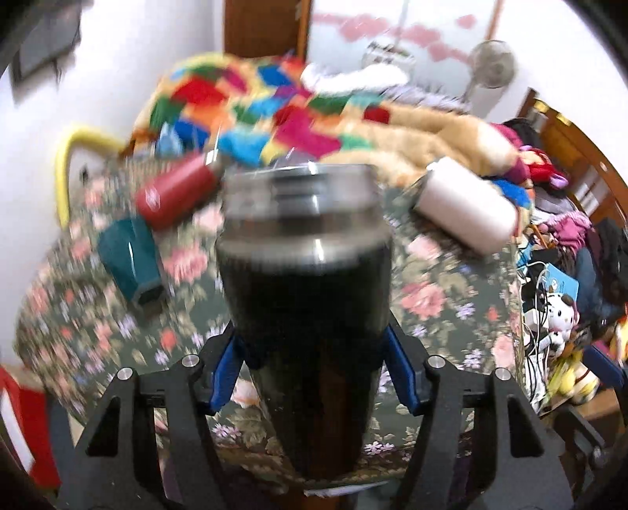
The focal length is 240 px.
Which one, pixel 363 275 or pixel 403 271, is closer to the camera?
pixel 363 275

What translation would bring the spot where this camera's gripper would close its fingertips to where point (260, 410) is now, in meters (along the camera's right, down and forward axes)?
(-0.048, 0.106, 0.049)

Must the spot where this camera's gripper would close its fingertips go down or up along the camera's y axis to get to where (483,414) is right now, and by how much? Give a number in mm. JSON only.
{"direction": "down", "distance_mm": 21}

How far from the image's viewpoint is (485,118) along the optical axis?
1.370 m

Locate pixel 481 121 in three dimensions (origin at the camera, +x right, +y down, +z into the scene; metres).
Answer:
(0.492, -0.389, 0.504)

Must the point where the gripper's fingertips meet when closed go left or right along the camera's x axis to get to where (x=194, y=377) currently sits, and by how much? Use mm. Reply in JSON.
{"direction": "left", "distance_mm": 41}

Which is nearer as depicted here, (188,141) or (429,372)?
(429,372)

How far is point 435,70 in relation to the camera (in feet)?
4.537

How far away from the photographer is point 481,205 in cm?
23.6

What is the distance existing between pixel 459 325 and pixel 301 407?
226 millimetres

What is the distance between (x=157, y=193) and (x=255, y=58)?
265.7 centimetres

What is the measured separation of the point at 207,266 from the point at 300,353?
20.8 centimetres

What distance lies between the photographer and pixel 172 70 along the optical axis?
1.911ft

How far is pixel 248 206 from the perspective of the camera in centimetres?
7.3

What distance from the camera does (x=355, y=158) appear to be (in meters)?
0.483

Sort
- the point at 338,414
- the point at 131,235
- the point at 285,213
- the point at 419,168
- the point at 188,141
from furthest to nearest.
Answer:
the point at 419,168, the point at 188,141, the point at 131,235, the point at 338,414, the point at 285,213

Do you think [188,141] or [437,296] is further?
[188,141]

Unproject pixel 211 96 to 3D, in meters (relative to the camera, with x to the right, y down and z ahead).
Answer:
(-0.288, -0.436, 0.525)

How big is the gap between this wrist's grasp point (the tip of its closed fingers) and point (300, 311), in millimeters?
62

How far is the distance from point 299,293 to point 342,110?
0.709m

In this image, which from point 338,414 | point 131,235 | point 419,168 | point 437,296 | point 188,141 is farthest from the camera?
point 419,168

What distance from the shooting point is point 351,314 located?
0.245 feet

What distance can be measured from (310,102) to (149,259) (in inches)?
26.23

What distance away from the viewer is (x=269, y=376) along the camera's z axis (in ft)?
0.283

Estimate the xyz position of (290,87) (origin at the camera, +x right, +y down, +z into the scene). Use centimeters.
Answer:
(-8.2, -56.4, 68.2)

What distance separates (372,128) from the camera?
22.73 inches

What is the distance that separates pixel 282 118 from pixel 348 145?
200 mm
